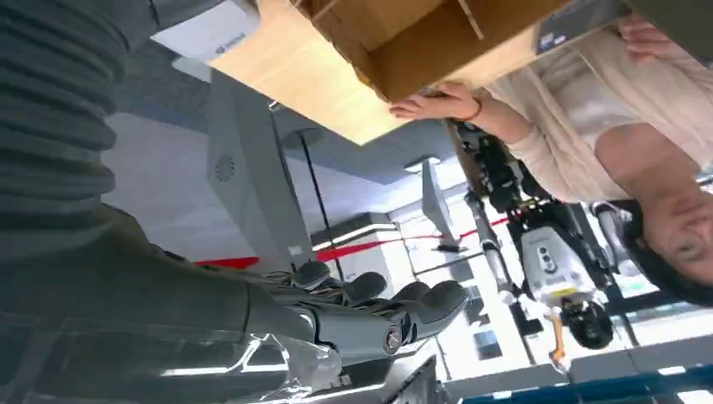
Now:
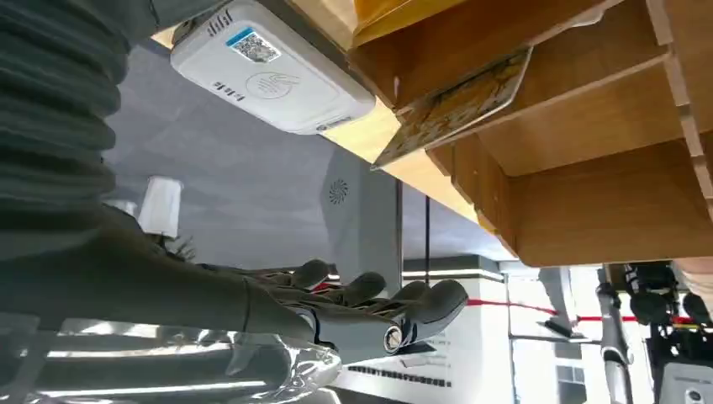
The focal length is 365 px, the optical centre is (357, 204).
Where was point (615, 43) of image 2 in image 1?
out of view
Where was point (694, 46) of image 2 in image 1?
out of view
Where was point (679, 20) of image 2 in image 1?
out of view
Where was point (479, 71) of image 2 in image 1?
out of view
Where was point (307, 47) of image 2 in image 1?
out of view
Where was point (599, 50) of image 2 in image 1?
out of view
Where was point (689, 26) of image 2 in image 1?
out of view
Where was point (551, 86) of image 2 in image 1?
out of view
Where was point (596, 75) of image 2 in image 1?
out of view
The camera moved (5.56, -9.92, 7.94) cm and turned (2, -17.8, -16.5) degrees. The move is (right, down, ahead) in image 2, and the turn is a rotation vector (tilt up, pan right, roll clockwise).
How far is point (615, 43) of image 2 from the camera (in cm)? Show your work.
Match in image 1: out of view, so can't triangulate
Depth ≈ 12.6 cm
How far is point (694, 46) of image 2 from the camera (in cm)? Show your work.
Match in image 1: out of view, so can't triangulate
Depth ≈ 15.4 cm
